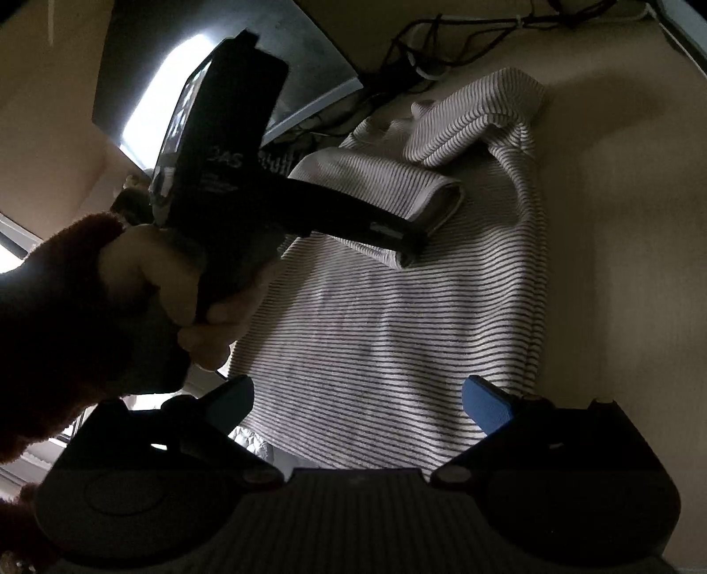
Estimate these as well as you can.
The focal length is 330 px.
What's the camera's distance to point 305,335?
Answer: About 30.8 centimeters
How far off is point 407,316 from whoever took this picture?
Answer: About 23.9 centimeters
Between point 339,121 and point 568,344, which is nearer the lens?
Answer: Point 568,344
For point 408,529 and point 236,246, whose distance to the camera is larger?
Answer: Point 236,246
